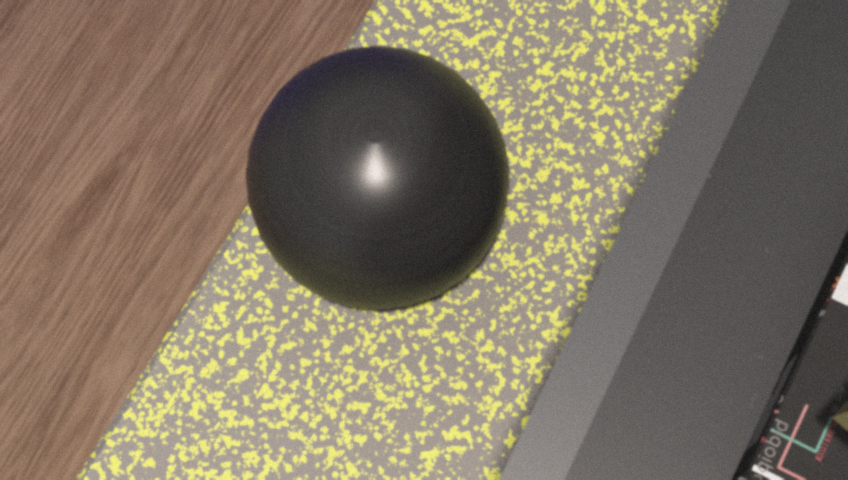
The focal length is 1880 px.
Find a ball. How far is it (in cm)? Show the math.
Location: (377, 177)
Edge pixels: (284, 85), (470, 270)
Size in pixels = √((470 − 284)² + (270 − 85)²) = 262 px
Physical size ≈ 5.9 cm
Distance from the camera = focal length × physical size ÷ size in pixels = 1880 × 5.9 ÷ 262 = 42.3 cm
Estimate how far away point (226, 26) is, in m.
1.433
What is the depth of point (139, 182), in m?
1.400
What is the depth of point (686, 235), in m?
0.457
